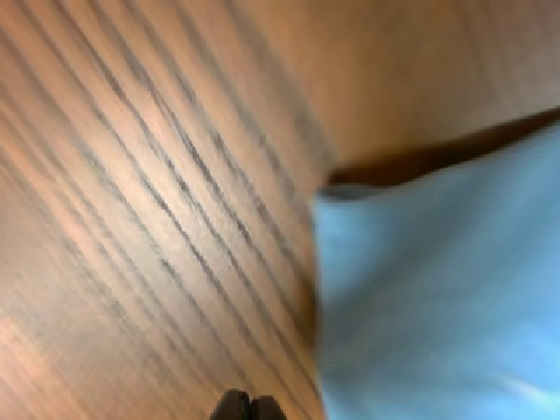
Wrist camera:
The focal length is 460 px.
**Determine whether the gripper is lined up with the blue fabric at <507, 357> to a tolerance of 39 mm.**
No.

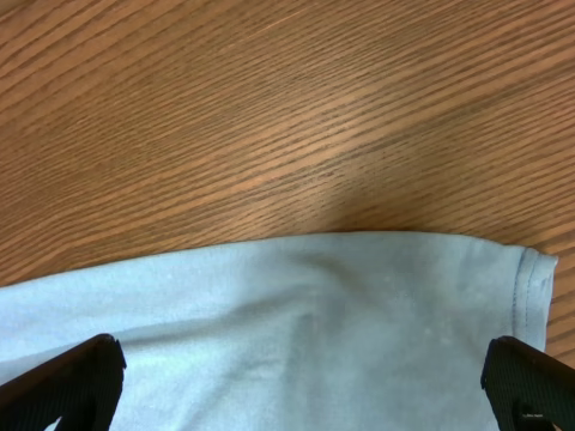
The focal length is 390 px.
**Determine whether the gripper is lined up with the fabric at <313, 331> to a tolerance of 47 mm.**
No.

